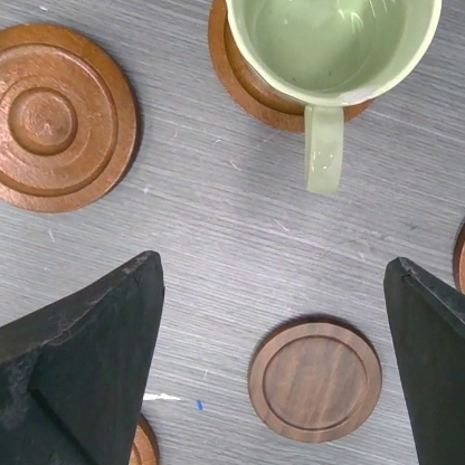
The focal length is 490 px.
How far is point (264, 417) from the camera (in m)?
0.33
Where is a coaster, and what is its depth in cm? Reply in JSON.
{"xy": [43, 107], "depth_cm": 28.3}
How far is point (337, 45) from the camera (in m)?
0.28
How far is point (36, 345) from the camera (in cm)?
7.9
